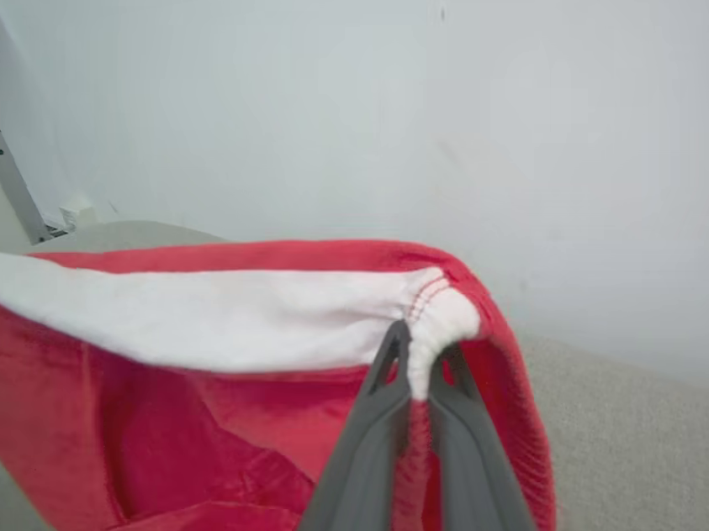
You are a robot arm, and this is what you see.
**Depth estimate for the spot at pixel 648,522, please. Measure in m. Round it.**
about 0.20 m

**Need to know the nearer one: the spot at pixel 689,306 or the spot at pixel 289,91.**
the spot at pixel 689,306

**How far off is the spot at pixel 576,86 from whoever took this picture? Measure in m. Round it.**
about 0.42 m

